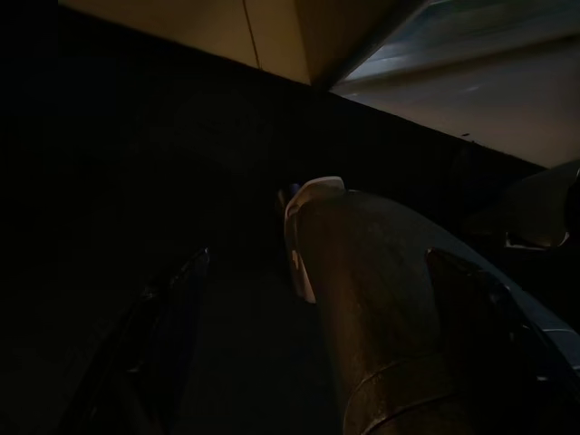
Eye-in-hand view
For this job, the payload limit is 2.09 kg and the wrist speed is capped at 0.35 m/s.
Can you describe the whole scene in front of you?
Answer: The view is very dark, with a long, rounded brownish object reaching up from the bottom toward the middle and a pale piece at its end. Pale, flat-sided surfaces run along the top, and a nearly black area fills much of the left side.
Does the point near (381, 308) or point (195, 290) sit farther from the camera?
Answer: The point near (381, 308) is further away.
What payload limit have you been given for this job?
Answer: 2.09 kg
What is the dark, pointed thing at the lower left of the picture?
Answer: One of your gripper's fingers
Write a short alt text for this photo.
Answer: A dimly lit wrist-camera view of a rounded brownish object with a pale tip between two dark gripper fingers.
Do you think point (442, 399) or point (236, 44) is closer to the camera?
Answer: Point (442, 399) sits closer.
